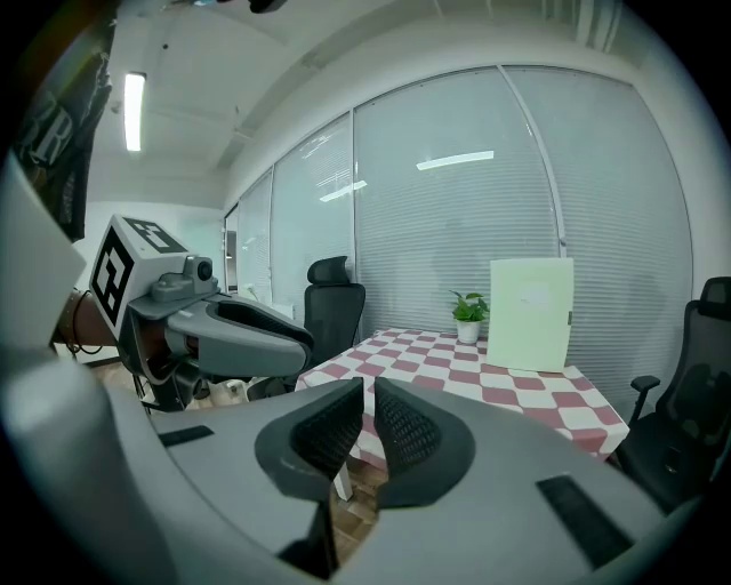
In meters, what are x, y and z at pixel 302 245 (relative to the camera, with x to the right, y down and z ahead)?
(-0.543, -0.390, 1.368)

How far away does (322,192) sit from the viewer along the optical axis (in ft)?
3.96

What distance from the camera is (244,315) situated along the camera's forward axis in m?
0.15

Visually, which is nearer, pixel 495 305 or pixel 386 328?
pixel 495 305

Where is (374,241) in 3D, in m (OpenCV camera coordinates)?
(0.043, -0.304, 1.023)

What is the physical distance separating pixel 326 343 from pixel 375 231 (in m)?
0.75

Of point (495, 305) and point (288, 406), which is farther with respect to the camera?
point (495, 305)

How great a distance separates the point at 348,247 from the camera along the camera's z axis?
1.11 metres

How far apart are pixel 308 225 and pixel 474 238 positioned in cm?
117.7

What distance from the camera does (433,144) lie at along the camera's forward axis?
0.76 metres

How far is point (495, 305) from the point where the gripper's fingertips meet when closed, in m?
0.52

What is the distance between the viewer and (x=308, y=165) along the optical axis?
1.28m

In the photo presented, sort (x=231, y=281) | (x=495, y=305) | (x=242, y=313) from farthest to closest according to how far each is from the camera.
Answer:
(x=231, y=281) > (x=495, y=305) > (x=242, y=313)

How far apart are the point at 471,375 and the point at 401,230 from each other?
77.7 centimetres

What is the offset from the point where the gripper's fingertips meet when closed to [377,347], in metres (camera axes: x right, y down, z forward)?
(0.051, 0.181, 0.588)

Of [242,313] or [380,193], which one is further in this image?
[380,193]

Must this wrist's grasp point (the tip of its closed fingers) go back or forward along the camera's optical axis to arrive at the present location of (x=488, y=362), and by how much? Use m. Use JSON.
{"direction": "forward", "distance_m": 0.357}

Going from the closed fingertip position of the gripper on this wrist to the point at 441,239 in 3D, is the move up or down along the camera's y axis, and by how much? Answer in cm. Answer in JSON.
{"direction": "up", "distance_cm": 32.1}

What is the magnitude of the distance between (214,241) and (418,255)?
3.76 m

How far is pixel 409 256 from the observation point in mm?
918

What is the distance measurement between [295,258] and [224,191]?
10.530 ft

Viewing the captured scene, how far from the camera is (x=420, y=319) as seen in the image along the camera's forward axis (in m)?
0.92

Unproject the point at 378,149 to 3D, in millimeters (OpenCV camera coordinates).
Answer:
(76, -928, 934)

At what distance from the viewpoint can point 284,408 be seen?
64mm

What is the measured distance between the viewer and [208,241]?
2563 mm

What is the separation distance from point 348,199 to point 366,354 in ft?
3.22

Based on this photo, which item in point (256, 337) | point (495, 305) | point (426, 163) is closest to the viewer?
point (256, 337)
